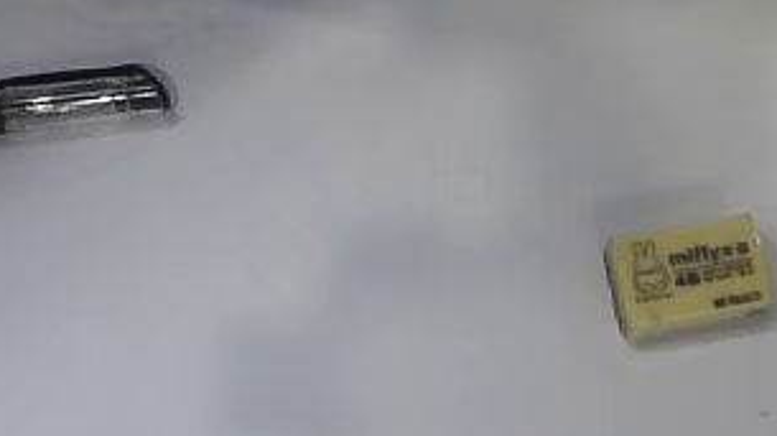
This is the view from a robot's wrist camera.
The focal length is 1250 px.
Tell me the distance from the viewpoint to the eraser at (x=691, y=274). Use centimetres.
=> around 27.2 cm
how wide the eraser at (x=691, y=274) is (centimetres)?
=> around 2.4 cm
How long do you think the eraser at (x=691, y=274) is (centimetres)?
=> around 3.5 cm
